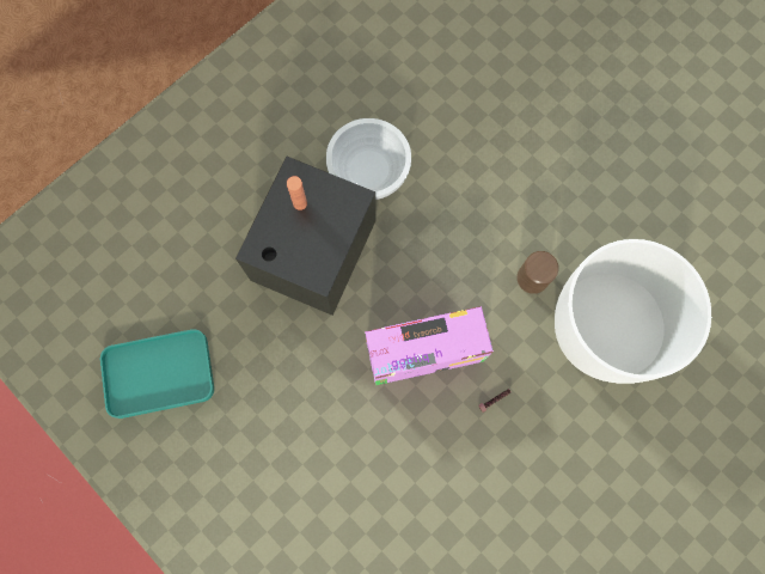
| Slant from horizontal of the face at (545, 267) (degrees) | 0 |
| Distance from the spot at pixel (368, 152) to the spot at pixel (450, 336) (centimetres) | 21.2 |
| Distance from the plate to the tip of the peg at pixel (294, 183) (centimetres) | 4.5 |
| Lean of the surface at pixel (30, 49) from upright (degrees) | 0 |
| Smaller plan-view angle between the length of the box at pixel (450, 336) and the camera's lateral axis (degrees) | 13 |
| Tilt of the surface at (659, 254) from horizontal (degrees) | 88 |
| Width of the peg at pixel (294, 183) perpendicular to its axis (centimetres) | 1.2 |
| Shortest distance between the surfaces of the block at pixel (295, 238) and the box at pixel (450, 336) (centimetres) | 4.1 |
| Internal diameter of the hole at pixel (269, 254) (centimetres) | 1.3 |
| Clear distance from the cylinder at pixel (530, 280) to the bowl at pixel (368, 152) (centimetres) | 13.5 |
